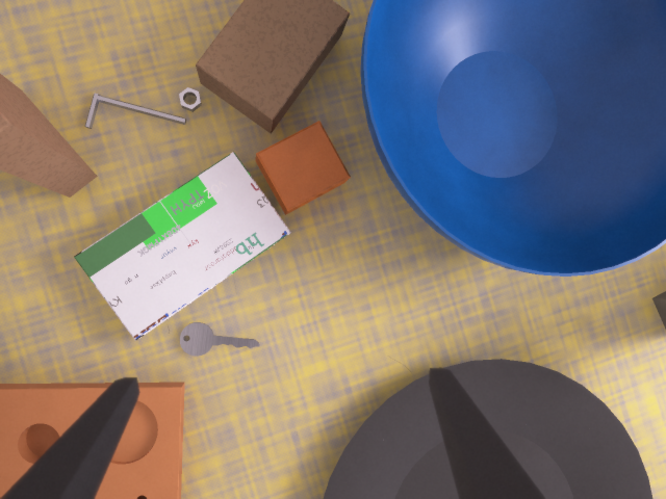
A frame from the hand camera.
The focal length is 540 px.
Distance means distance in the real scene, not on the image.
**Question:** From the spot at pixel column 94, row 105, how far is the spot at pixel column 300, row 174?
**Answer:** 14.2 cm

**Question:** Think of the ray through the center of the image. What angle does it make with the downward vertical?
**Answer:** 9 degrees

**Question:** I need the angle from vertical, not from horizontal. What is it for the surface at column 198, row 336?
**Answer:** 90 degrees

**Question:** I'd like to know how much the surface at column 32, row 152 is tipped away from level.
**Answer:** 90 degrees

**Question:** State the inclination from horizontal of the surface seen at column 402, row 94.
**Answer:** 35 degrees

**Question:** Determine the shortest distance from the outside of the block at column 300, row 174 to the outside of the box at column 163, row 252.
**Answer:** 0.5 cm

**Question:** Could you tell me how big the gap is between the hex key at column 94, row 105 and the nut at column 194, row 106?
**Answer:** 0.6 cm

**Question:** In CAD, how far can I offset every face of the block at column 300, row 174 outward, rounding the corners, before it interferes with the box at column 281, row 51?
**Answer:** 1.2 cm

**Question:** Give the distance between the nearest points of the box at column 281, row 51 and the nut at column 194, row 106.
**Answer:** 0.6 cm

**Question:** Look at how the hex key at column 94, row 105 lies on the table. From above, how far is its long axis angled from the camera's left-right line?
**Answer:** 13 degrees

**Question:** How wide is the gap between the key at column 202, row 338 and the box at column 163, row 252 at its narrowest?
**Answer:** 1.1 cm

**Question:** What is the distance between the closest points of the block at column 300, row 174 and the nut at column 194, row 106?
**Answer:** 5.2 cm

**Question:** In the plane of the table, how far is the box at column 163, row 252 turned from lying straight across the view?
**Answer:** 35 degrees

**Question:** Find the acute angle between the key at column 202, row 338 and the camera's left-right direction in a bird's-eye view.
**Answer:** 16 degrees

